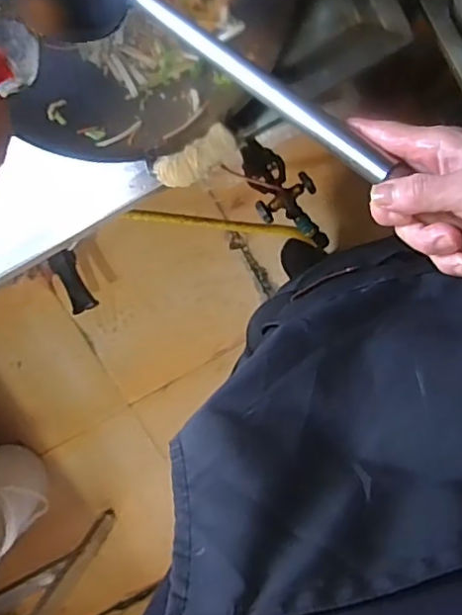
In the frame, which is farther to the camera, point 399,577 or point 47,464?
point 47,464

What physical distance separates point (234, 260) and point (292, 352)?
1238mm

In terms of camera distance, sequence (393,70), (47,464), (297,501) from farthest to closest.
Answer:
(47,464), (393,70), (297,501)

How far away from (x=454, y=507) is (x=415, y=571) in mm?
35

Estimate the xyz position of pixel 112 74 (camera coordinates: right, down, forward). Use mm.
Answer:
(-136, -278, 704)

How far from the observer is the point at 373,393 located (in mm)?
356

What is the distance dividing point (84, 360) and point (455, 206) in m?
1.578

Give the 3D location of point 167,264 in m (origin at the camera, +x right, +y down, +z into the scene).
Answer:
(-0.165, -0.126, 1.683)

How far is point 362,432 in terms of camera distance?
0.332 metres

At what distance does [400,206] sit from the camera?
346 mm

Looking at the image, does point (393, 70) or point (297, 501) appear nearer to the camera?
point (297, 501)

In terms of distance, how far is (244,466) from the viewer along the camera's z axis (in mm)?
327

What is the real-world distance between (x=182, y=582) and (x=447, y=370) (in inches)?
7.02

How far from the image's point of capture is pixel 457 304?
380 millimetres

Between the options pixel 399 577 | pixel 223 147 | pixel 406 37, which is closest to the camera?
pixel 399 577

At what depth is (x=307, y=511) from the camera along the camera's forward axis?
29.6cm

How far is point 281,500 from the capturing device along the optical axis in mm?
304

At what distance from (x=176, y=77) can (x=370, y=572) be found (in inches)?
23.57

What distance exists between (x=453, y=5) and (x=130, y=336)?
1.345 meters

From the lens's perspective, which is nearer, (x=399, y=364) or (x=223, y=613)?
(x=223, y=613)

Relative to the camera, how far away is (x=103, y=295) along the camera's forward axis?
173.5cm

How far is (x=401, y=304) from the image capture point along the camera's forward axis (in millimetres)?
415

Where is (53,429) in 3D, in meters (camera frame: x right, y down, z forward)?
(-0.510, 0.356, 1.920)
